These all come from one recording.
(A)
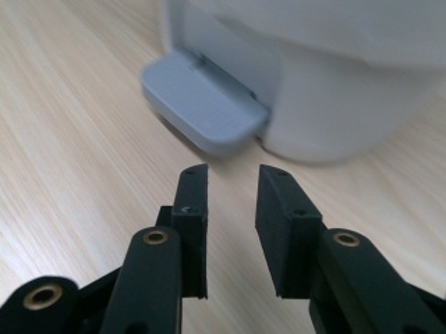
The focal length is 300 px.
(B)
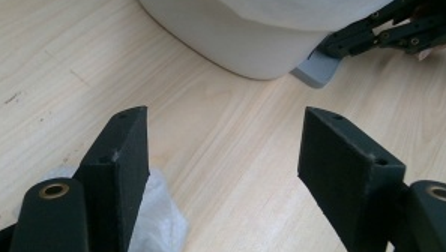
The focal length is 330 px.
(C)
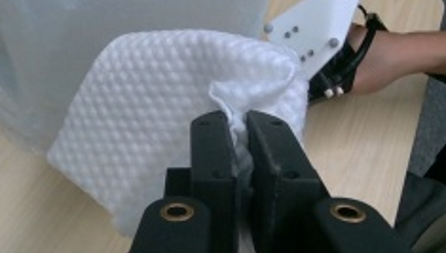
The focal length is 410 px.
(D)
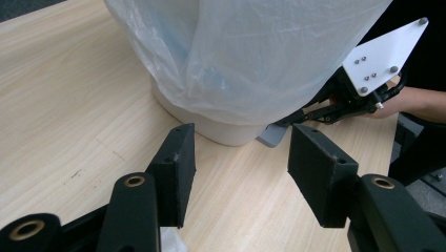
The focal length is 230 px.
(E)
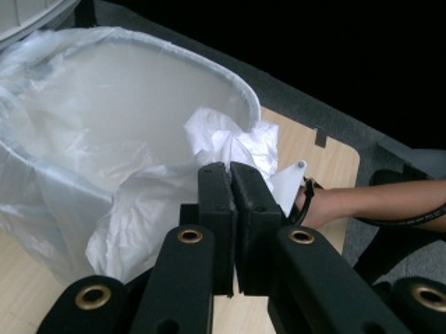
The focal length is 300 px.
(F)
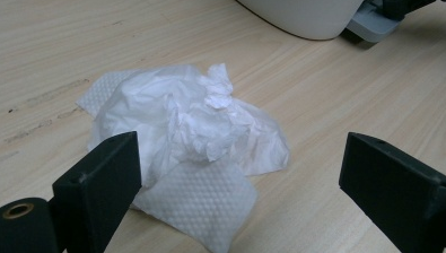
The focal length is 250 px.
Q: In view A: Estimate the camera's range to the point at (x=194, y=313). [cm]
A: 13.0cm.
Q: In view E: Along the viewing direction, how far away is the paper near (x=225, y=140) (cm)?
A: 15.6cm.
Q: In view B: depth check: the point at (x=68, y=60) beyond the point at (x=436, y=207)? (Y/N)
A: Y.
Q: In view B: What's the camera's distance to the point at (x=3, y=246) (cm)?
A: 6.1cm.
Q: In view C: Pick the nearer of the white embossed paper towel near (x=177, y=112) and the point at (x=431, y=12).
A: The white embossed paper towel near (x=177, y=112).
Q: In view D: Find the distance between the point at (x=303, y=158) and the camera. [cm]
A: 9.1cm.
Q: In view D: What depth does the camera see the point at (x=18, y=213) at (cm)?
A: 21.6cm.
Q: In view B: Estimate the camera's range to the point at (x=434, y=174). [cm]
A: 30.2cm.
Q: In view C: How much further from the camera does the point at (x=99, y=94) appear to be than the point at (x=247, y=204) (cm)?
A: 5.9cm.
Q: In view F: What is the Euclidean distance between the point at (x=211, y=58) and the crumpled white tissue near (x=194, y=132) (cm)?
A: 10.4cm.
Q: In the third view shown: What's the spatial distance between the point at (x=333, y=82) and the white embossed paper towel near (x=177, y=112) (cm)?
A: 19.5cm.
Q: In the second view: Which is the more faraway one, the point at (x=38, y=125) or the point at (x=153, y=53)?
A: The point at (x=153, y=53).
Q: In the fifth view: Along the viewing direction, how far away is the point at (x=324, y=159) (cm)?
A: 59.0cm.
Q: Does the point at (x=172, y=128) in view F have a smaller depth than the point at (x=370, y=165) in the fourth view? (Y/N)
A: Y.
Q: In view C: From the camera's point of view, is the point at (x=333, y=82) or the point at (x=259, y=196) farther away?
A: The point at (x=333, y=82).
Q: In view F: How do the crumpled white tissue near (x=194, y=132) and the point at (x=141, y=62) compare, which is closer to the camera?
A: The crumpled white tissue near (x=194, y=132).
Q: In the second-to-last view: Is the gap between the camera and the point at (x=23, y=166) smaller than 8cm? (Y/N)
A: N.
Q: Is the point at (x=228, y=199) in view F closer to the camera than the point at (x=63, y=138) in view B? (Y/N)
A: Y.
